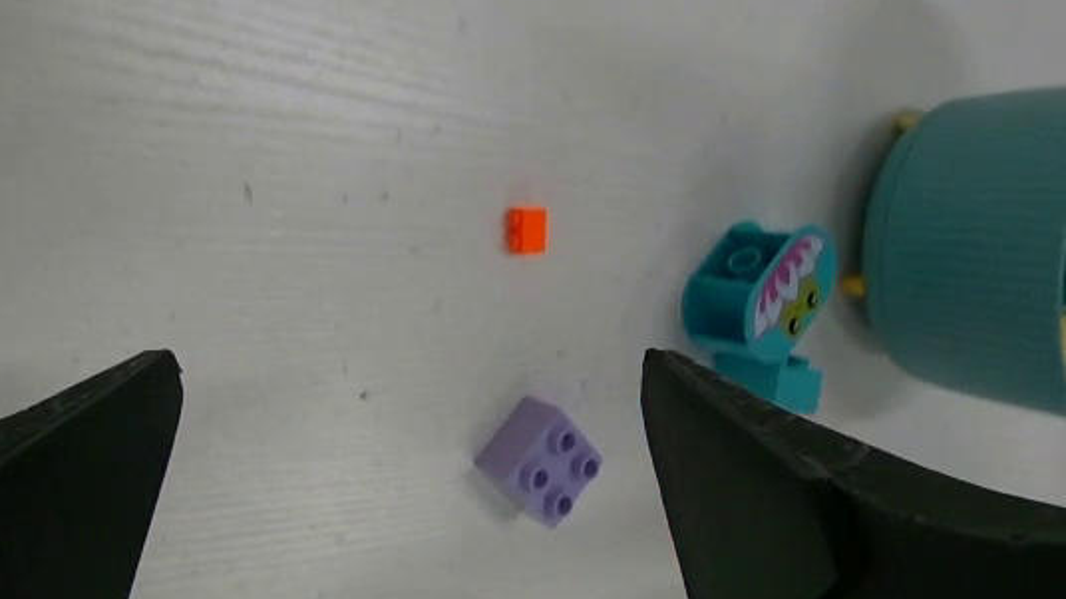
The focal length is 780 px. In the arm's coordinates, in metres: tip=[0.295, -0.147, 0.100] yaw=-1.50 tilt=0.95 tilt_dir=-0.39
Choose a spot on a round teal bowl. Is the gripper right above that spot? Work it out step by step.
Round teal bowl: pixel (967, 209)
Where the gripper would land: (254, 320)
Offset right in the picture ≈ 0.284 m
Offset up in the picture ≈ 0.030 m
Picture right, in the arm's axes = (cos(yaw), sin(yaw)) = (cos(-1.50), sin(-1.50)) = (0.071, -0.997)
Picture up, in the arm's axes = (-sin(yaw), cos(yaw)) = (0.997, 0.071)
Move = offset right × picture right + offset up × picture up = 0.284 × (0.071, -0.997) + 0.030 × (0.997, 0.071) = (0.050, -0.281) m
New position = tip + move = (0.295, -0.147) + (0.050, -0.281) = (0.345, -0.428) m
Length of the move = √(0.050² + (-0.281)²) = 0.285 m
Lined up (within 0.02 m)? 0.285 ≥ 0.02, so no
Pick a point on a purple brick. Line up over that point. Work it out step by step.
Purple brick: pixel (537, 458)
Where the gripper would land: (254, 320)
Offset right in the picture ≈ 0.092 m
Offset up in the picture ≈ -0.053 m
Picture right, in the arm's axes = (cos(yaw), sin(yaw)) = (cos(-1.50), sin(-1.50)) = (0.071, -0.997)
Picture up, in the arm's axes = (-sin(yaw), cos(yaw)) = (0.997, 0.071)
Move = offset right × picture right + offset up × picture up = 0.092 × (0.071, -0.997) + (-0.053) × (0.997, 0.071) = (-0.046, -0.095) m
New position = tip + move = (0.295, -0.147) + (-0.046, -0.095) = (0.249, -0.242) m
Length of the move = √((-0.046)² + (-0.095)²) = 0.106 m
Lined up already (within 0.02 m)? 0.106 ≥ 0.02, so no
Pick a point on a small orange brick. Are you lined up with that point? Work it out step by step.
Small orange brick: pixel (524, 221)
Where the gripper would land: (254, 320)
Offset right in the picture ≈ 0.093 m
Offset up in the picture ≈ 0.027 m
Picture right, in the arm's axes = (cos(yaw), sin(yaw)) = (cos(-1.50), sin(-1.50)) = (0.071, -0.997)
Picture up, in the arm's axes = (-sin(yaw), cos(yaw)) = (0.997, 0.071)
Move = offset right × picture right + offset up × picture up = 0.093 × (0.071, -0.997) + 0.027 × (0.997, 0.071) = (0.034, -0.091) m
New position = tip + move = (0.295, -0.147) + (0.034, -0.091) = (0.329, -0.238) m
Length of the move = √(0.034² + (-0.091)²) = 0.097 m
Lined up (within 0.02 m)? 0.097 ≥ 0.02, so no
